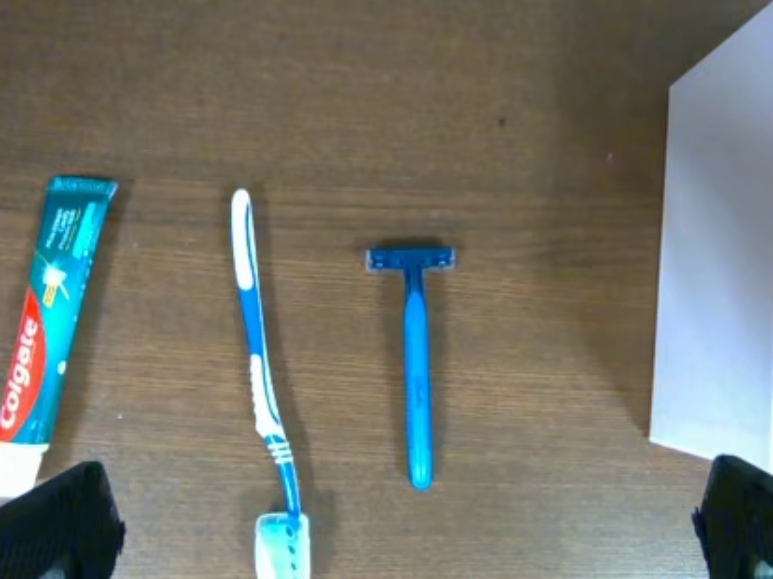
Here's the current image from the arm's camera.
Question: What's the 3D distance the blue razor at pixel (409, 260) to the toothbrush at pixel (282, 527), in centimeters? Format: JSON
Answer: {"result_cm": 13.6}

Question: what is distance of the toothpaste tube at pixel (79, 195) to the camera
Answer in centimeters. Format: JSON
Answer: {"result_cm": 28.4}

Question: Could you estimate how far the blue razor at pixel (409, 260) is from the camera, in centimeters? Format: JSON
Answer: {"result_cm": 29.4}

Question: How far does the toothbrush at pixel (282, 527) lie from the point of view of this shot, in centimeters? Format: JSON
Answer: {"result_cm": 27.3}

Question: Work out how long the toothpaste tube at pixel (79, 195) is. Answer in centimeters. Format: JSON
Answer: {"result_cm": 14.5}

